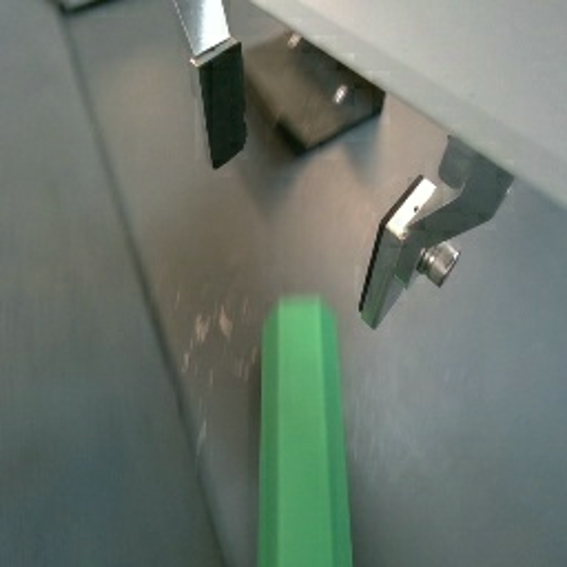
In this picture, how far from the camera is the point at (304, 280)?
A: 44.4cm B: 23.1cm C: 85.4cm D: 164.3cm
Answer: B
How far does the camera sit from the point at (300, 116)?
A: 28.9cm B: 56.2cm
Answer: A
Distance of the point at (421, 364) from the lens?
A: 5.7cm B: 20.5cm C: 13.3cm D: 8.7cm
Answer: B
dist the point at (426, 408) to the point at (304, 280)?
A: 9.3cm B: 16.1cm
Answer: A
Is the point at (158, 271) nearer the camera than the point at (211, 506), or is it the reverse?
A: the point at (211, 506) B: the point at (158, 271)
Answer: A
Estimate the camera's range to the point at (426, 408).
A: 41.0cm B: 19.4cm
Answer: B
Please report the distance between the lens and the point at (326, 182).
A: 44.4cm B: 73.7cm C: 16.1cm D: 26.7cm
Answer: D
